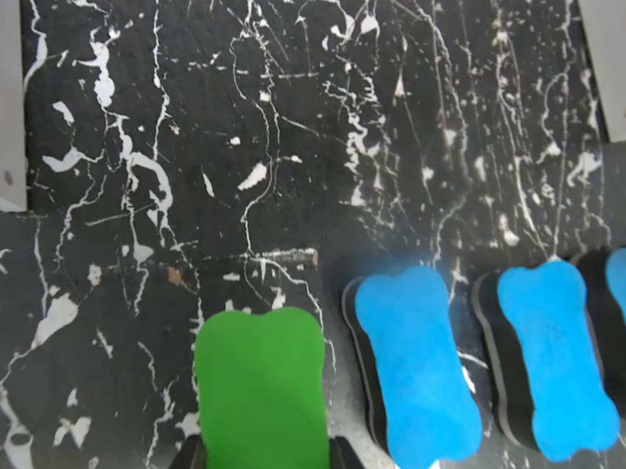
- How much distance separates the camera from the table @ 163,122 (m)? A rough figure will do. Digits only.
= 0.15
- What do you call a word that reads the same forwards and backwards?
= A word that reads the same in both directions is called a palindrome.
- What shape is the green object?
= It is a rounded block with a shallow dip in the middle of its top edge.
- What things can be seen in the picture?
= Green eraser, blue erasers, black-and-white marbled surface, gray edges, gripper tips
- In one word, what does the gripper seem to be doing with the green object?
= Grasping
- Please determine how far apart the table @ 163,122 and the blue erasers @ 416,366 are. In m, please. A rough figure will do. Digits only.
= 0.14
